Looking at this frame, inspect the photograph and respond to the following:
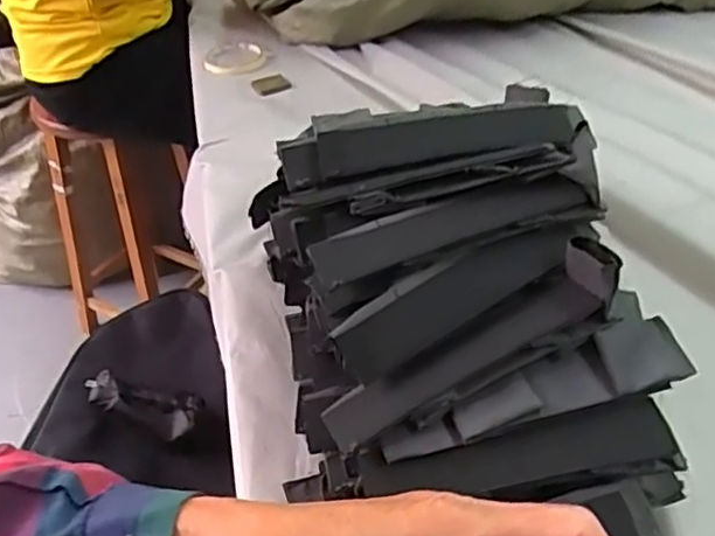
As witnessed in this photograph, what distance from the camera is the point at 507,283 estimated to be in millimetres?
481

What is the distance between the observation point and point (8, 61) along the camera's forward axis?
5.115 ft

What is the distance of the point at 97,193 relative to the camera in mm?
1571

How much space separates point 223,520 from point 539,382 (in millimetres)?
265

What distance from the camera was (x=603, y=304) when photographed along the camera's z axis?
467 mm

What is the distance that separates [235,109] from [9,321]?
1231 millimetres

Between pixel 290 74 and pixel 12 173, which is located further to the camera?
pixel 12 173

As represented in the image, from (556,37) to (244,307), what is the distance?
685 millimetres

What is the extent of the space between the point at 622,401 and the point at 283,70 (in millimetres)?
768

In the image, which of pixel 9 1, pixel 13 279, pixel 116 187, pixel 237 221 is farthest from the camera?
pixel 13 279

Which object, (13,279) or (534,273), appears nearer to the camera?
(534,273)

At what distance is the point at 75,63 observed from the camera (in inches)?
46.10

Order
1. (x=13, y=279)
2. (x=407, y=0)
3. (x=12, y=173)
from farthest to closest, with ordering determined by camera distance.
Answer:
1. (x=13, y=279)
2. (x=12, y=173)
3. (x=407, y=0)

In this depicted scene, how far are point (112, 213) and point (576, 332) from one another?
4.452ft

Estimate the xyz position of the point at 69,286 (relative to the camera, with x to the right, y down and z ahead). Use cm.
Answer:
(-75.0, 5.0, 178.8)

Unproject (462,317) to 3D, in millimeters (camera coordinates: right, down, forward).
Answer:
(66, 34, 471)

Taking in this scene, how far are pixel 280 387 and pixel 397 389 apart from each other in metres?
0.157

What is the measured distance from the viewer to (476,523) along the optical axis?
0.222 metres

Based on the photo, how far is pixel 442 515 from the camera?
0.223 metres

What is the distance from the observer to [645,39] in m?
1.095

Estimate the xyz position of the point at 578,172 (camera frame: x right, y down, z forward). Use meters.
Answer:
(0.146, -0.061, 0.508)

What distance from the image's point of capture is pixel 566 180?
51.2cm

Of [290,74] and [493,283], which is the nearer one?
[493,283]
